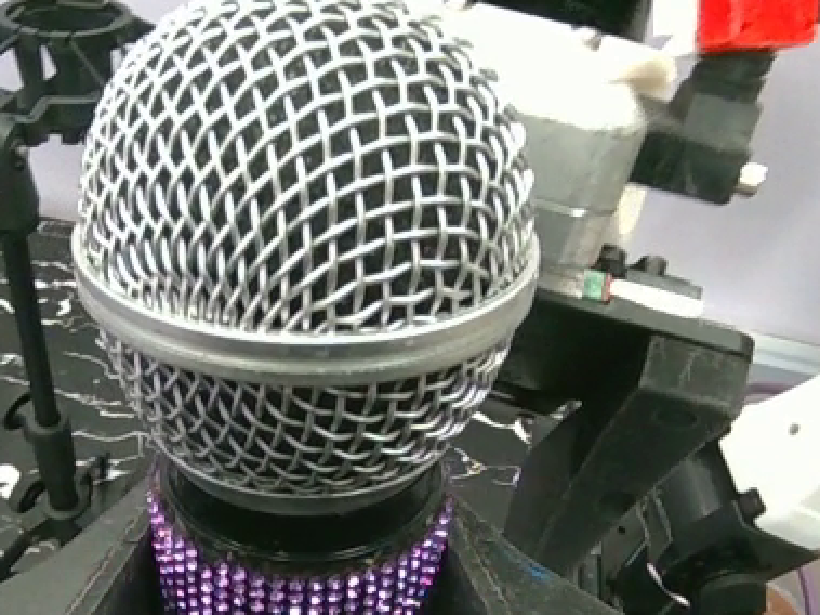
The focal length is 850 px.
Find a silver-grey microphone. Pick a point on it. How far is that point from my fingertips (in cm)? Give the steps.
Where the fingertips would meet: at (297, 500), depth ≈ 14.9 cm
Silver-grey microphone: at (308, 265), depth ≈ 7.6 cm
Ahead = object depth − fingertip depth = 7.6 − 14.9 = -7.3 cm
Right of the fingertips ≈ 0.2 cm
Down from the fingertips ≈ -3.0 cm
Straight-line distance = √(ahead² + right² + down²) = √((-7.3)² + 0.2² + (-3.0)²) = 7.9 cm
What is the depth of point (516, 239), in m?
0.086
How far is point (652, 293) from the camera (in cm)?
17.7
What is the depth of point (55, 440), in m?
0.381
